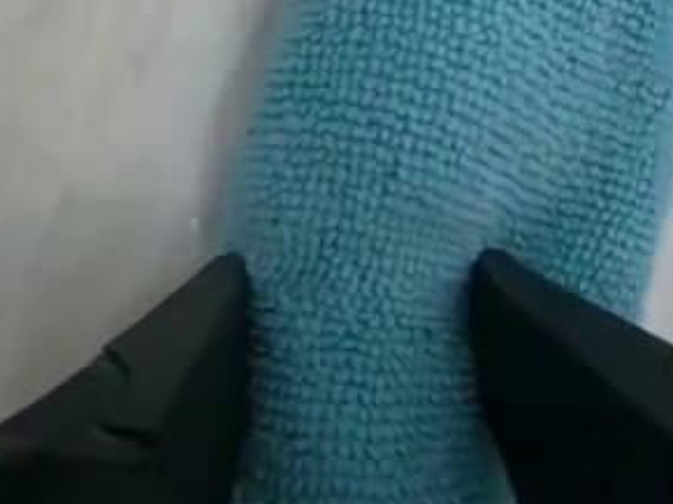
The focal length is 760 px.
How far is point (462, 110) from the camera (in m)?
0.10
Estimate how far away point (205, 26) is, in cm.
12.9
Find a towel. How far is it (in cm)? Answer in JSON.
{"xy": [465, 128], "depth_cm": 9.7}
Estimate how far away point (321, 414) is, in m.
0.09
